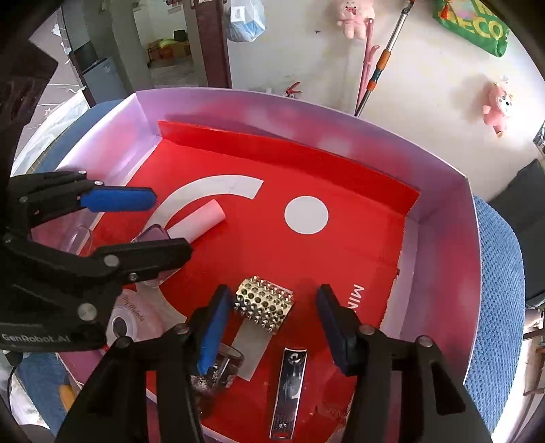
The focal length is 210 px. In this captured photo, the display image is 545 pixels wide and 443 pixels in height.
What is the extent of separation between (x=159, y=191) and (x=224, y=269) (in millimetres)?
98

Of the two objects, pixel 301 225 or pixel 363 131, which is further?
pixel 301 225

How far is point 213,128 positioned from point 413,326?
0.21 m

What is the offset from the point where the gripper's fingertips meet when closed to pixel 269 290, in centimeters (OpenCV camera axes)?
(-0.3, -0.8, -2.0)

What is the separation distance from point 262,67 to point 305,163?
1130 mm

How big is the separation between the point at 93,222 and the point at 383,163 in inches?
10.22

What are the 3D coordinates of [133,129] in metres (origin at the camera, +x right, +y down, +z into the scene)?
(-0.154, -0.118, 0.170)

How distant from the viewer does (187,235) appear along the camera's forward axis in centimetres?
13.1

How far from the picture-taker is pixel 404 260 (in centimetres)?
12.9

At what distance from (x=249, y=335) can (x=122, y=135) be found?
22.6 centimetres

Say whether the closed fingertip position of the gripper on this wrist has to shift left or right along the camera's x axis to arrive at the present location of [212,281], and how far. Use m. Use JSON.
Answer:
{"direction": "left", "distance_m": 0.041}

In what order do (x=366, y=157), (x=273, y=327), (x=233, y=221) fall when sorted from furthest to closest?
(x=233, y=221), (x=366, y=157), (x=273, y=327)

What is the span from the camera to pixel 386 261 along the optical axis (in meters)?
0.13

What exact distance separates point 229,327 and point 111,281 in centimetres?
7.7

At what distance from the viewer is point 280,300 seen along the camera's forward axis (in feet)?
0.35

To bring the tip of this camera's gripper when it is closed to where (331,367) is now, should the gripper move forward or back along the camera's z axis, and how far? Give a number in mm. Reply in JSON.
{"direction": "back", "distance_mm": 25}

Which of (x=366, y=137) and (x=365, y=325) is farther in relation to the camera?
(x=366, y=137)

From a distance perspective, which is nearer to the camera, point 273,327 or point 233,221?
point 273,327

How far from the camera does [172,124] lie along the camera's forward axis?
0.17m

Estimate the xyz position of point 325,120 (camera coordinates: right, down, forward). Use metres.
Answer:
(0.033, -0.075, 0.117)

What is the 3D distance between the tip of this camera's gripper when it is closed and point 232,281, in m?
0.03

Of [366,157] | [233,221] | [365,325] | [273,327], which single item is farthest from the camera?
[233,221]

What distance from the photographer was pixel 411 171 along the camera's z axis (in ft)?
0.37

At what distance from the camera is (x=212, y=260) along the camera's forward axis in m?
0.14

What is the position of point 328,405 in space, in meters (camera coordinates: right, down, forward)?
(0.034, 0.102, 0.093)

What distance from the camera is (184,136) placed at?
0.570 feet

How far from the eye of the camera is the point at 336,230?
14.2 cm
